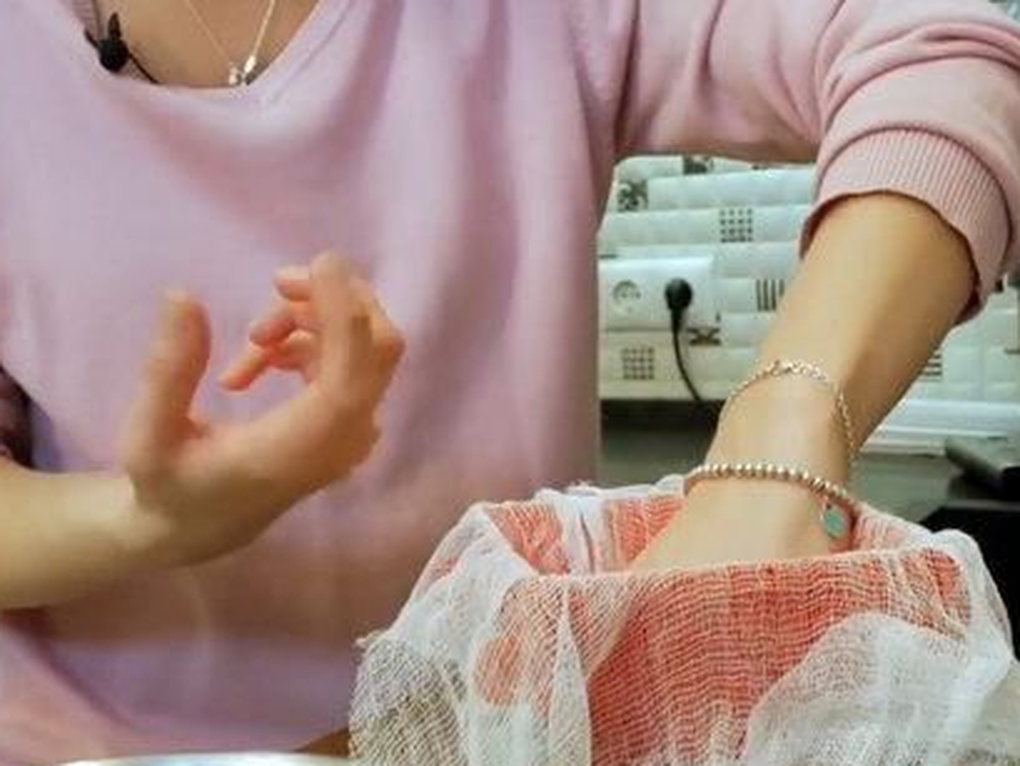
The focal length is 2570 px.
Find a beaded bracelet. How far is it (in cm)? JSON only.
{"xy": [791, 475], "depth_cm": 92.2}
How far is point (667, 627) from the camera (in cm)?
82.8
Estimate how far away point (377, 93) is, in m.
1.180
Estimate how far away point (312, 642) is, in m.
1.192
